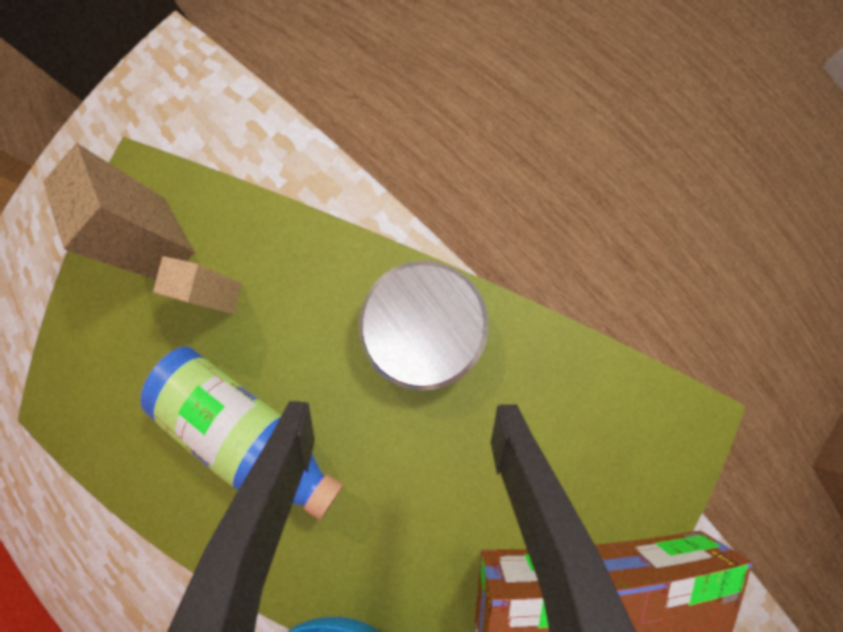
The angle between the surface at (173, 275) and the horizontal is 0°.
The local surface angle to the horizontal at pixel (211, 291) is 90°.
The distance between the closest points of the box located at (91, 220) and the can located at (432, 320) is 15.9 centimetres.
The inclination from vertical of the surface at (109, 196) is 0°.
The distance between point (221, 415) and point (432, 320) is 15.0 centimetres.
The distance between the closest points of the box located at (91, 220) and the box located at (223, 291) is 2.7 centimetres.
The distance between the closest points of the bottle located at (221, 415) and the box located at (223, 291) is 3.2 centimetres.
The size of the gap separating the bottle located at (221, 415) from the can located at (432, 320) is 6.8 centimetres.
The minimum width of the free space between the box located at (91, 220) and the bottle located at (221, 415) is 7.3 centimetres.
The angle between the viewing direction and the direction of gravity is 7°.
